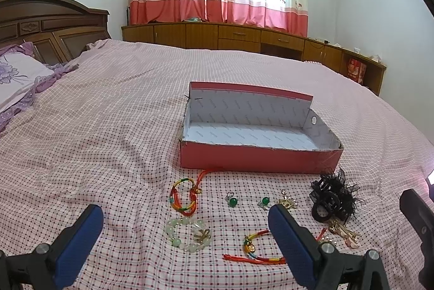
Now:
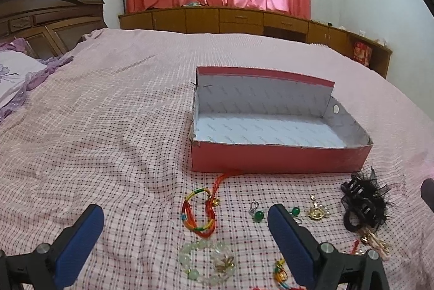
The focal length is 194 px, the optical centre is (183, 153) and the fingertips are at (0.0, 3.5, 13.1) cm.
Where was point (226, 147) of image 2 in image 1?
[208, 146]
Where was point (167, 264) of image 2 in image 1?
[155, 232]
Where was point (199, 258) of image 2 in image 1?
[181, 231]
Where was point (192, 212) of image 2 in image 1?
[178, 196]
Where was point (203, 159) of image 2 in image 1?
[189, 157]
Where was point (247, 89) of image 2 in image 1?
[233, 103]
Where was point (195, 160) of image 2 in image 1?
[183, 157]
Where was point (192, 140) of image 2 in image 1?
[181, 140]
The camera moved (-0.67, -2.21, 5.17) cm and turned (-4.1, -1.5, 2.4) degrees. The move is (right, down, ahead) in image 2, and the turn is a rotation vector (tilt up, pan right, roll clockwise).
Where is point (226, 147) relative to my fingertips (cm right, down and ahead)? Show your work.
Same point in image 1: (208, 146)
Lens distortion: small
Corrected for the turn = (208, 146) rotated by (4.1, 1.5, -2.4) degrees = (213, 131)
Parallax in y = 131 - 147 = -16 px
Pixels from centre = 131 - 153 = -22 px
Depth = (focal length · move down - pixels from centre · move ahead) / parallax = (194 · (-2.21) - (-22) · 5.17) / (-16) = (-428.74 - (-113.74)) / (-16) = -315 / (-16) = 19.7 cm
Right of the camera ≈ 4.5 cm
Down from the camera ≈ -0.7 cm
Offset = (right, down, depth) - fingertips = (4.5, -0.7, 19.7) - (0.0, 3.5, 13.1) = (4.5, -4.2, 6.6) cm
If I closed now, would that point be between the fingertips? no
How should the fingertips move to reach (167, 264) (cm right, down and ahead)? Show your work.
Same point in image 1: (155, 232)
Lens distortion: too large to triangulate
Depth by eye ≈ 14.0 cm
Right of the camera ≈ -1.3 cm
Down from the camera ≈ 9.1 cm
Offset = (right, down, depth) - fingertips = (-1.3, 9.1, 14.0) - (0.0, 3.5, 13.1) = (-1.3, 5.6, 0.9) cm
If I closed now, would that point be between the fingertips? no
